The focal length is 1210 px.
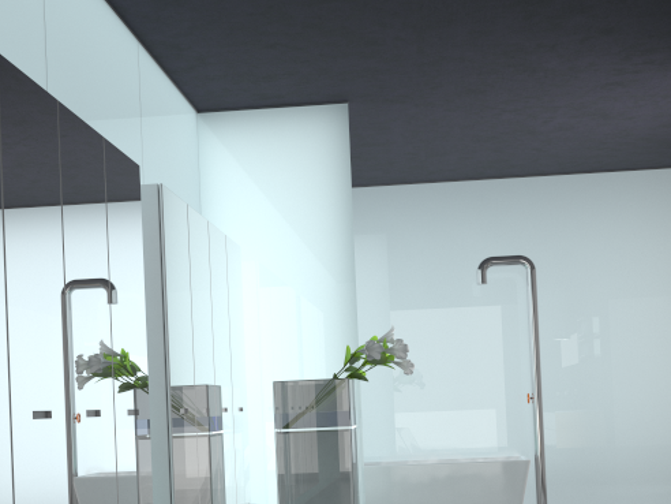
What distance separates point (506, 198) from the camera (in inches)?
543

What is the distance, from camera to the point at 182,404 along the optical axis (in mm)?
7000

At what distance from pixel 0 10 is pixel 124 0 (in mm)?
1982

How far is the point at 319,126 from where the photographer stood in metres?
10.1

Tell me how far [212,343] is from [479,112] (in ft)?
12.6

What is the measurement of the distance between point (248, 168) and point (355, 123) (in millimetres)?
1276

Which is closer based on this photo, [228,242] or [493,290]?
[228,242]

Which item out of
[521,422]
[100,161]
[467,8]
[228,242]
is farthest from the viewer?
[521,422]

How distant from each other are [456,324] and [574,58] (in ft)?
16.4

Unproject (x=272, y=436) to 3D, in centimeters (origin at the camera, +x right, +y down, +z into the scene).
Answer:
(-52, 151, 985)

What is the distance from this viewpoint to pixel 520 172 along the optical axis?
1362 centimetres

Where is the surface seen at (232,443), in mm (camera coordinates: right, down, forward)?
(-743, 1376, 8633)

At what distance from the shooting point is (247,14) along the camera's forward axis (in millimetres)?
7871

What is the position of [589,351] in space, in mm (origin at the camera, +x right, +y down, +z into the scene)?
(2839, 1113, 13496)

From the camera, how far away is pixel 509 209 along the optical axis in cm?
1378

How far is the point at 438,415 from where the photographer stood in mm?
13545

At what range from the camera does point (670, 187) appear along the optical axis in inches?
538

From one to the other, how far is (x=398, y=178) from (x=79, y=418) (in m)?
8.93

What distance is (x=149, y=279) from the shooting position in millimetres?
6809

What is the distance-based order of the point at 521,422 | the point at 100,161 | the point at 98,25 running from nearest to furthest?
the point at 100,161 → the point at 98,25 → the point at 521,422

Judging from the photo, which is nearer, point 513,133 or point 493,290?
point 513,133

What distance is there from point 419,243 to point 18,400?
386 inches

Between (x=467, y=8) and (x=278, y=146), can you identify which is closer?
(x=467, y=8)
